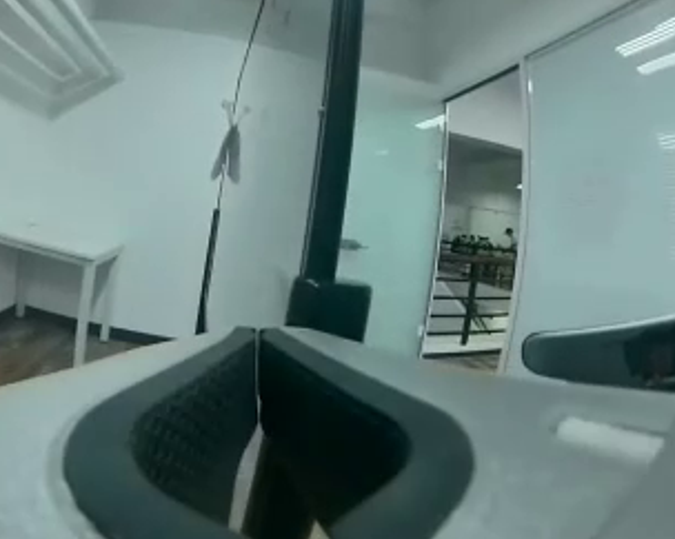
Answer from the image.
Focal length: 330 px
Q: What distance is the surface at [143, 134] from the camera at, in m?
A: 2.074
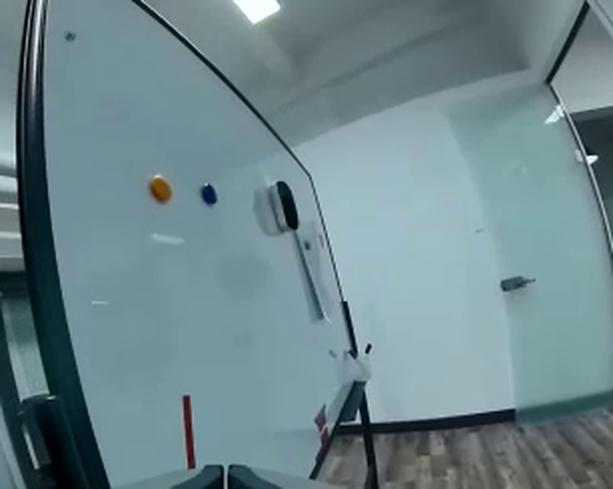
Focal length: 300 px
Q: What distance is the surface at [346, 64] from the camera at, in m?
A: 2.745
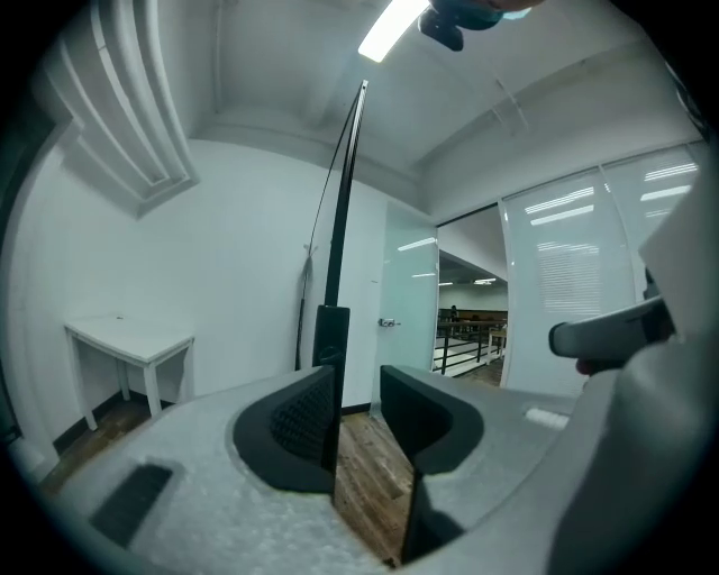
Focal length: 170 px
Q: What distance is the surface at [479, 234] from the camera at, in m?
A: 2.574
